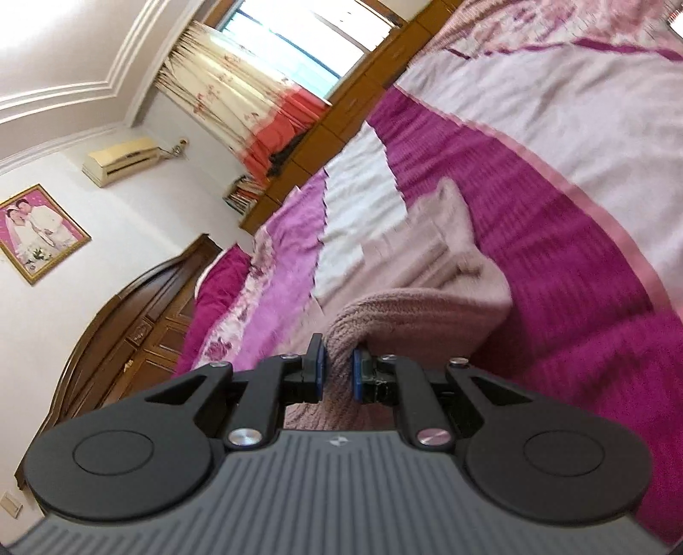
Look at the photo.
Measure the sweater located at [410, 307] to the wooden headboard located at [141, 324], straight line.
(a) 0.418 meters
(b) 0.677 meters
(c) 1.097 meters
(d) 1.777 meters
(d) 1.777 meters
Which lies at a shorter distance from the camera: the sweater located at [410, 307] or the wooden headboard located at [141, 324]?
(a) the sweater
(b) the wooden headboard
(a) the sweater
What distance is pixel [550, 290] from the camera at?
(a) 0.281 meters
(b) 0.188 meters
(b) 0.188 meters
